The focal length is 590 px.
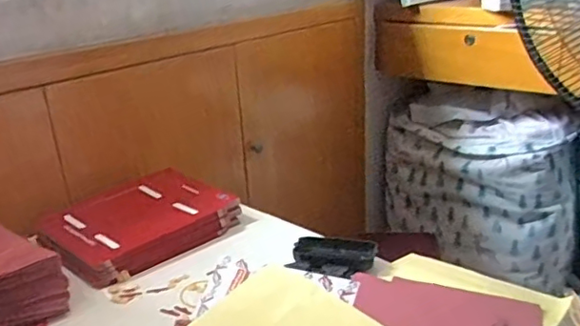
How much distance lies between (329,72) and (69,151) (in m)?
0.802

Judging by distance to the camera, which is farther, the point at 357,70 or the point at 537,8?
the point at 357,70

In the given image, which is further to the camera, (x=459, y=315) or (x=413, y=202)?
(x=413, y=202)

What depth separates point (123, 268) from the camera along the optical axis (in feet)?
2.580

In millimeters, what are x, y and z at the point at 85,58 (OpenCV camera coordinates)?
(-326, -162, 962)

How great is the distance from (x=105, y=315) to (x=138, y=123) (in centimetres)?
44.0

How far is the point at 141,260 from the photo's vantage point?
806 millimetres

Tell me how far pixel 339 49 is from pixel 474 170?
1.493 ft

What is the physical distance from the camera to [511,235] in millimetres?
1481

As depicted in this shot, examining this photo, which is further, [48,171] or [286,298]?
[48,171]

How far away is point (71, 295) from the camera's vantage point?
0.738 m

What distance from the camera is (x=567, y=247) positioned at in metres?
1.483

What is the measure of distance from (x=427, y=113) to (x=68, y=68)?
949 millimetres

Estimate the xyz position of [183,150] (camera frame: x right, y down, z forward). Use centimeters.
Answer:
(-20.6, -2.1, 114.8)

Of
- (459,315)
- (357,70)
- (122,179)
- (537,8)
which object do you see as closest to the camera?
(459,315)

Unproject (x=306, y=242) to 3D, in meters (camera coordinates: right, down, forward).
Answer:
(0.023, 0.115, 0.832)

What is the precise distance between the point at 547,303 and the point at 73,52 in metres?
0.774

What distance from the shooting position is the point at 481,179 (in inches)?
57.77

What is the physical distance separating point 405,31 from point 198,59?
0.576 m

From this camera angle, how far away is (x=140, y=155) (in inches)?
42.49

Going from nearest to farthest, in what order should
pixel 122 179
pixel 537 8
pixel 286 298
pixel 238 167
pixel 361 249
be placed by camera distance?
pixel 286 298
pixel 361 249
pixel 537 8
pixel 122 179
pixel 238 167

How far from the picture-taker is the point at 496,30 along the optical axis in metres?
1.304

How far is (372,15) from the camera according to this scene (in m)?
1.510
